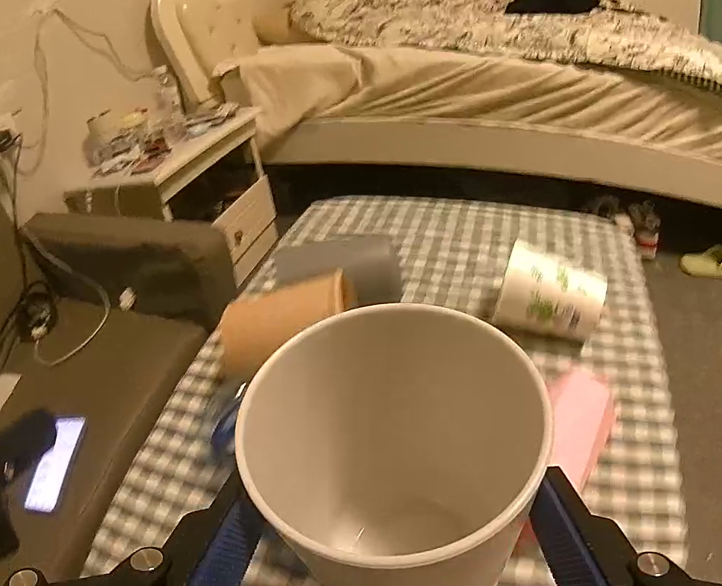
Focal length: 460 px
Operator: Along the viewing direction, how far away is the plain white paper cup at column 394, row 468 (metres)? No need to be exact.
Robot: I'd estimate 0.14 m.
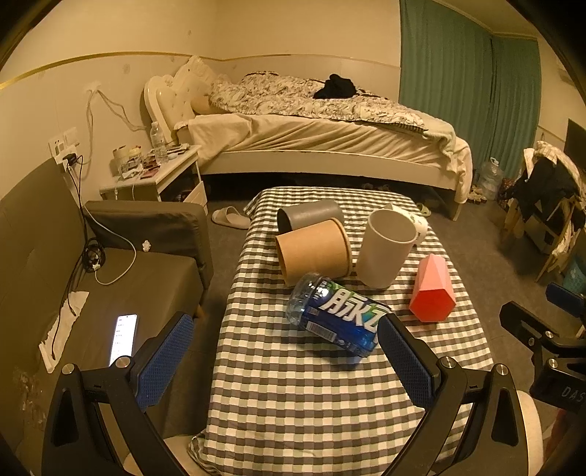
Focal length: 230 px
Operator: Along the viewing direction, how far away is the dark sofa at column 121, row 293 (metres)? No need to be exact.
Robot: I'd estimate 0.55 m.
